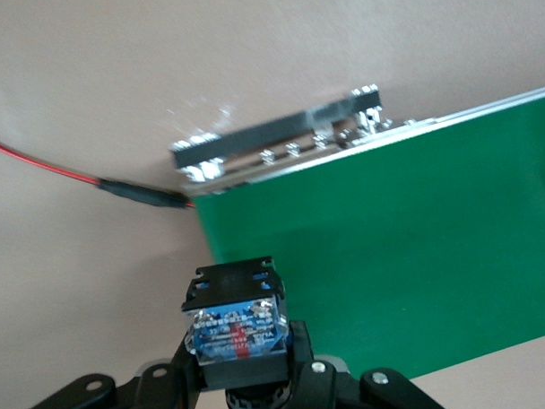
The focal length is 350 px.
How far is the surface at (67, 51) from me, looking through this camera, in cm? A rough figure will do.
~21 centimetres
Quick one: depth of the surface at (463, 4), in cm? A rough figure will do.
~23 centimetres
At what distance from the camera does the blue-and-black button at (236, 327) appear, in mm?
~115 millimetres
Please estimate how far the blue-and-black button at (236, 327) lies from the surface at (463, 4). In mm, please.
~252 millimetres
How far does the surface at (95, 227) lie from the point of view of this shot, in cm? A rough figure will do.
~24 centimetres
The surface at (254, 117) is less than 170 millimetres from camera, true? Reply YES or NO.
NO
